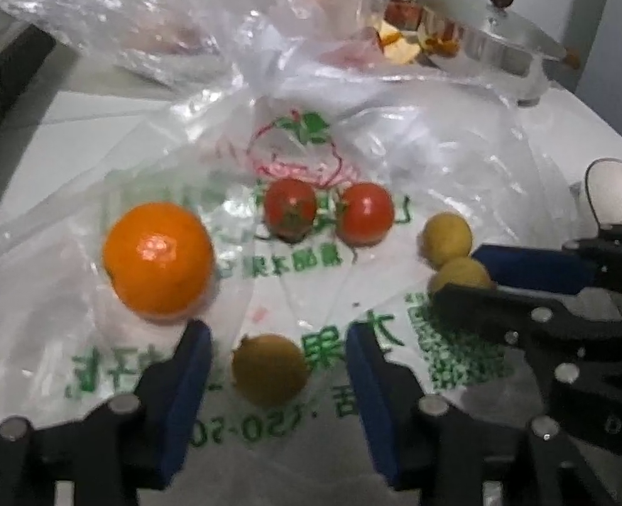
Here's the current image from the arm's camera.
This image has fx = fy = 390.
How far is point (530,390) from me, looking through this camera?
Approx. 14.2 centimeters.

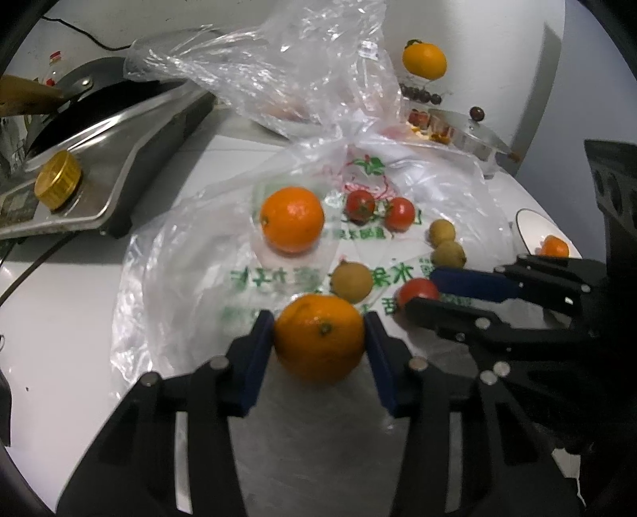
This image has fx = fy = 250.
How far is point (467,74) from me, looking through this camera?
Approx. 44.0 centimeters.

